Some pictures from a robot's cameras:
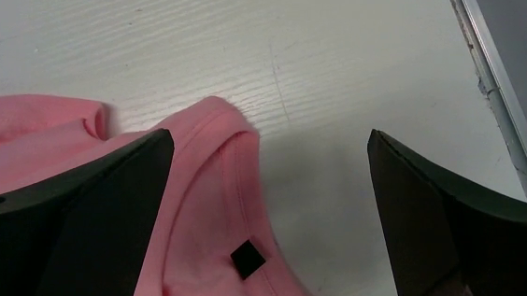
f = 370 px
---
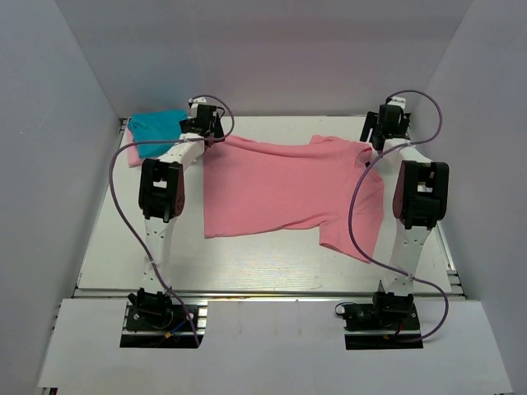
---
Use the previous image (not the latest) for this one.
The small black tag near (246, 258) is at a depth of 21.3 cm.
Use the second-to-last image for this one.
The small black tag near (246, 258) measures 1.6 cm across.
